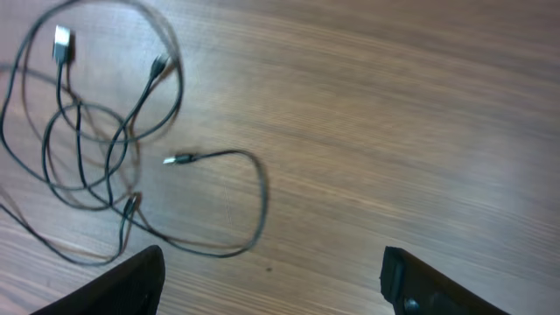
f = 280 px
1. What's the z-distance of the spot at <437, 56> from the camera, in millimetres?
About 240mm
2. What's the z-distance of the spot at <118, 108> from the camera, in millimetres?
About 292mm
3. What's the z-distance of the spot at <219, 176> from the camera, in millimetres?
About 292mm
